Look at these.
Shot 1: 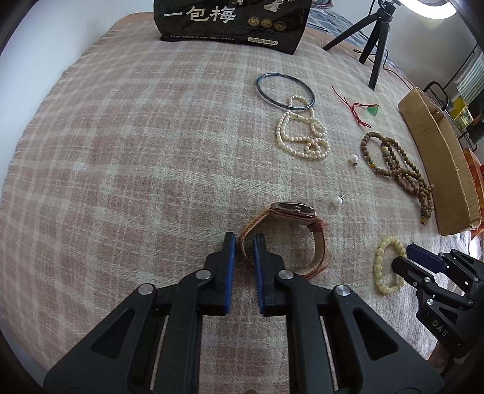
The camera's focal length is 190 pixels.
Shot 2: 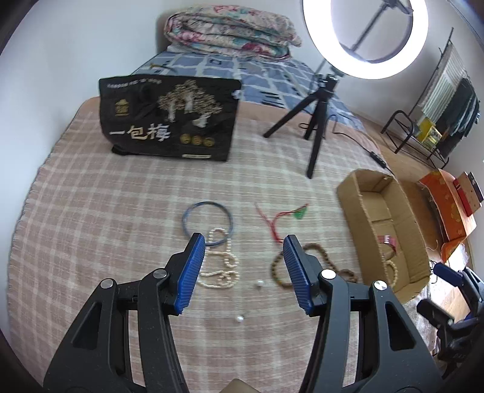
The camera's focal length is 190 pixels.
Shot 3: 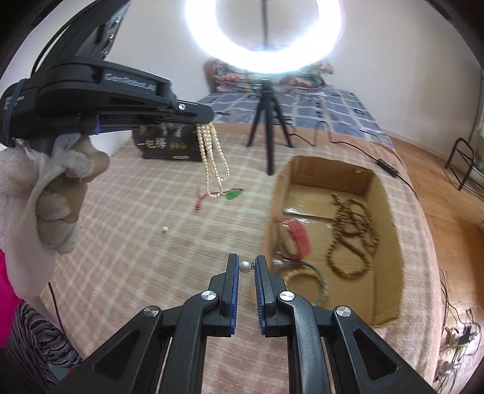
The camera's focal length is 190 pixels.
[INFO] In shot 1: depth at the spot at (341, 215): 5.6 in
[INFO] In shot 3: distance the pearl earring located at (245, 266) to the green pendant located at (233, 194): 9.2 in
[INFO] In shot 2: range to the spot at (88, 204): 8.7 in
